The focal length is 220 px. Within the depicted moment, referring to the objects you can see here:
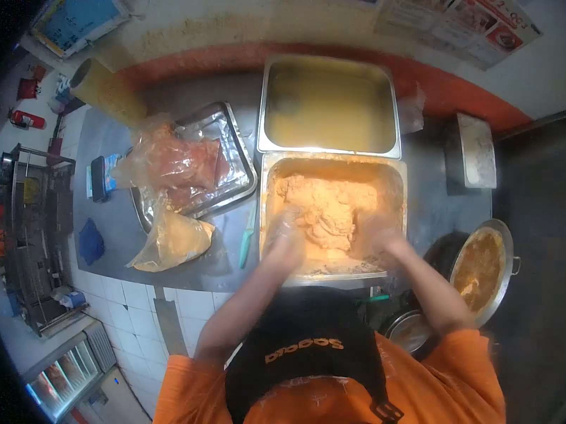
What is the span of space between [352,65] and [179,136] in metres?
0.533

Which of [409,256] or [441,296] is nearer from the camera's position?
[441,296]

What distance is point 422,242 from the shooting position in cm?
79.0

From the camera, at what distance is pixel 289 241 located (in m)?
0.400

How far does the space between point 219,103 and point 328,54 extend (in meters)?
0.339

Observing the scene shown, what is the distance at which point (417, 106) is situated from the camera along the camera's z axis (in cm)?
53.7

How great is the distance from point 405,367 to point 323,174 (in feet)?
1.510

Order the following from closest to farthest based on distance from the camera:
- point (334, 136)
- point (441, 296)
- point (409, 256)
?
point (441, 296) < point (409, 256) < point (334, 136)

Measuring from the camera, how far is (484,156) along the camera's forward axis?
0.697m

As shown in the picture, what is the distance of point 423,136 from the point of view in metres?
0.778

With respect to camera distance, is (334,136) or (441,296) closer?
(441,296)

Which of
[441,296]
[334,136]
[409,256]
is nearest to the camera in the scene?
[441,296]

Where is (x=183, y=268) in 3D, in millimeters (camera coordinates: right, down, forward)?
(-289, 161, 567)

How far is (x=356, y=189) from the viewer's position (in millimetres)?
563

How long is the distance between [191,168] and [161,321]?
1.606 meters

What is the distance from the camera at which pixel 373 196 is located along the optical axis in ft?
1.817

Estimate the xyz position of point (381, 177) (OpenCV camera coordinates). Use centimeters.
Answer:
(25.3, -8.9, 51.7)

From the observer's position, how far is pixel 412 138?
0.776 meters

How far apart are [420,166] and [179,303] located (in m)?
1.791

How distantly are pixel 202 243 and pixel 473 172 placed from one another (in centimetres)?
120.6

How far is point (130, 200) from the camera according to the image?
0.541 metres

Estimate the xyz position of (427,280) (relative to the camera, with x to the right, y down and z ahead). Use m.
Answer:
(0.255, 0.127, 0.314)
